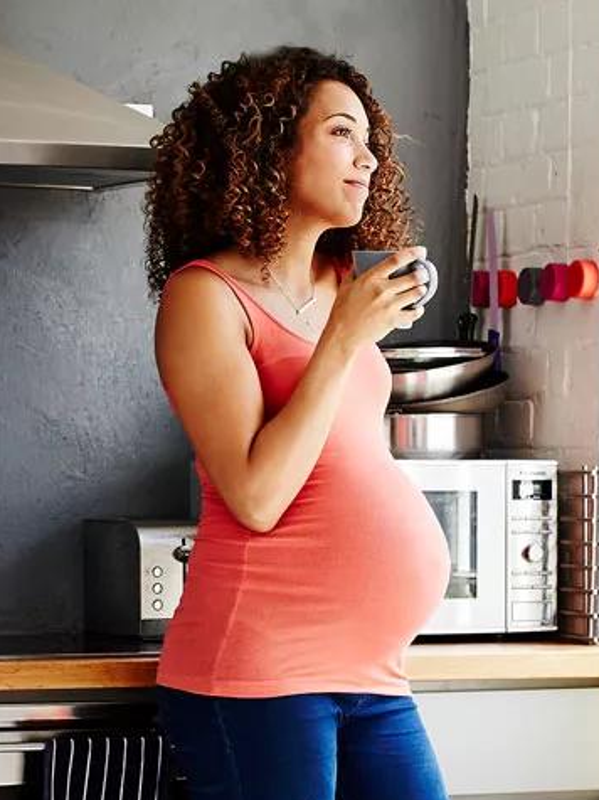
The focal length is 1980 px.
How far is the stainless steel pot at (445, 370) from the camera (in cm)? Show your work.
Endpoints: (391, 376), (494, 363)
Physical size ~ 18.5 cm
Size in pixels = sqrt((494 - 391)**2 + (376 - 363)**2) = 104 px
Depth = focal length * physical size / size in pixels = 1980 * 18.5 / 104 = 352.2 cm
